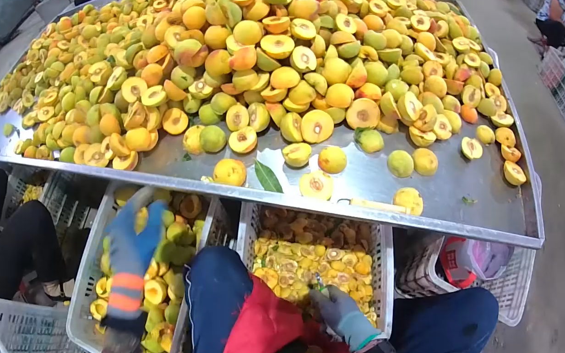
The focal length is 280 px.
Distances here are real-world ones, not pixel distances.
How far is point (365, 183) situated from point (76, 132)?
719 mm

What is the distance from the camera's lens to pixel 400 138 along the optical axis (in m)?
0.594

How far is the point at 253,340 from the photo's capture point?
434 millimetres

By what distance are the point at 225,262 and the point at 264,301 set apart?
115 mm

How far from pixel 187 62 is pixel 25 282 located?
1015mm

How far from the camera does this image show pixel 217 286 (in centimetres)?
48.9

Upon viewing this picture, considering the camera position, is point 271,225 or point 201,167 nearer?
point 201,167

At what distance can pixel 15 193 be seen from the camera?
2.703 ft

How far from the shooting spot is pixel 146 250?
1.188 ft

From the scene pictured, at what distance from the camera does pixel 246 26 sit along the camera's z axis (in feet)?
1.750

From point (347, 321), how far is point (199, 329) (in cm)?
27.8

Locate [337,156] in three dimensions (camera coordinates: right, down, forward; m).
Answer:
(0.108, -0.040, 0.550)

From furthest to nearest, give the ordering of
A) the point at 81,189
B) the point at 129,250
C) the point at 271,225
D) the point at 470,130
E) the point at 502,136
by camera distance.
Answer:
the point at 81,189
the point at 271,225
the point at 470,130
the point at 502,136
the point at 129,250

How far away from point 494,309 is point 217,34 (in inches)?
29.87

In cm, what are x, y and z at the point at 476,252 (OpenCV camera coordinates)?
(66.9, 23.6, 77.1)

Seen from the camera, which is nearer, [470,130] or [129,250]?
[129,250]

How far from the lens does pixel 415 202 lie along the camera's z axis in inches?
19.33

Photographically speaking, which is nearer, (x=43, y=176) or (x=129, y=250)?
(x=129, y=250)

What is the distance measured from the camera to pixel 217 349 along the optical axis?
16.69 inches

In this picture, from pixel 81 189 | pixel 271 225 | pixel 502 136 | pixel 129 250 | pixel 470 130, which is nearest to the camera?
pixel 129 250

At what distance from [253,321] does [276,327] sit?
50 millimetres

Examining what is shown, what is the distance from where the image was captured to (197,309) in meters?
0.482

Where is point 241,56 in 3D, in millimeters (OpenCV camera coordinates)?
(-77, -237, 517)
